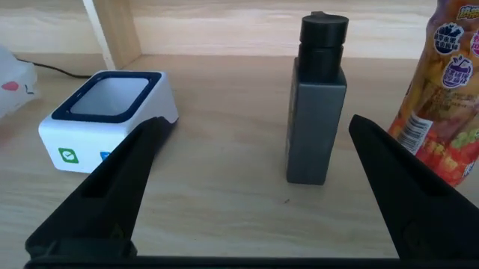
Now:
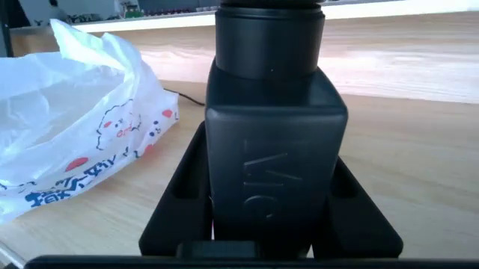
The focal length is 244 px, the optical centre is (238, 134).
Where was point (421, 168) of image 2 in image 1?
[285, 116]
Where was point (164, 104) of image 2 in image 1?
[7, 75]
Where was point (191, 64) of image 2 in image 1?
[62, 31]
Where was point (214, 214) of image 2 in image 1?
on the gripper
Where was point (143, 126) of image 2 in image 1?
out of view
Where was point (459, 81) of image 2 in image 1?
hidden
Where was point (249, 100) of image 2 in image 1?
on the gripper
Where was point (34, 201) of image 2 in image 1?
out of view
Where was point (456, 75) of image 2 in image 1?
hidden
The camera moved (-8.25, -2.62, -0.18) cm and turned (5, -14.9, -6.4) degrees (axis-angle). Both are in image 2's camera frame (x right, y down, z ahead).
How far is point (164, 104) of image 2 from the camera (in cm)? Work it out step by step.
In image 1: (7, 75)
Lens distortion: small
Without the rotation = (7, 75) rotated by (-5, 14.9, 6.4) degrees = (113, 88)
Shift in x = 113 − 164 = -51 px
Pixels from centre = 113 − 238 = -125 px
Depth = (focal length × move right − pixels from centre × move ahead) ÷ shift = (244 × (-8.25) − (-125) × (-0.18)) ÷ (-51) = (-2013 − 22.5) ÷ (-51) = -2035.5 ÷ (-51) = 39.9 cm
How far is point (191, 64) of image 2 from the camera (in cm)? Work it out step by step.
In image 1: (62, 31)
Lens distortion: small
Without the rotation = (62, 31) rotated by (-5, 14.9, 6.4) degrees = (157, 54)
Shift in x = 157 − 191 = -34 px
Pixels from centre = 157 − 238 = -81 px
Depth = (focal length × move right − pixels from centre × move ahead) ÷ shift = (244 × (-8.25) − (-81) × (-0.18)) ÷ (-34) = (-2013 − 14.58) ÷ (-34) = -2027.58 ÷ (-34) = 59.6 cm
